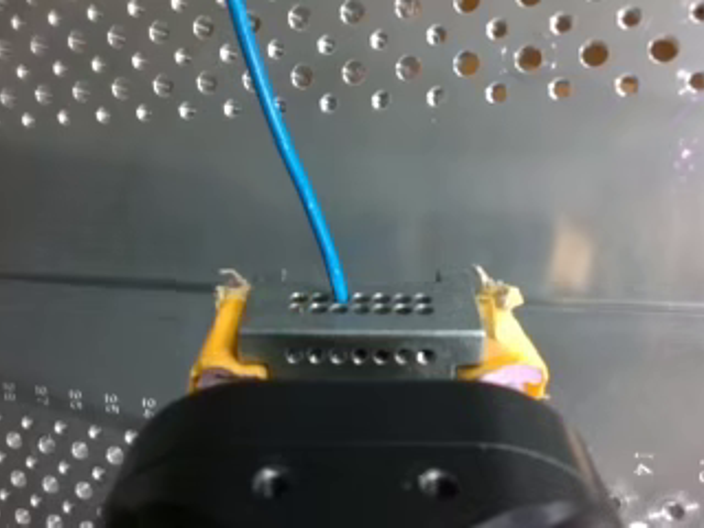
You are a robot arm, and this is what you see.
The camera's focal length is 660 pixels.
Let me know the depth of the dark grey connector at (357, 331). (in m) I'd estimate 0.111 m.
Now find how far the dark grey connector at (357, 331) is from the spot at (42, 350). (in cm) It comes to 25.0 cm.
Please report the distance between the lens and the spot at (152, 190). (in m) Maybe 0.280 m.
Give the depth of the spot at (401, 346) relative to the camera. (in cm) 11.2 cm.
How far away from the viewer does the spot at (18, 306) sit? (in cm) Roughly 31.5 cm from the viewpoint.
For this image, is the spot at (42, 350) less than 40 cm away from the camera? Yes
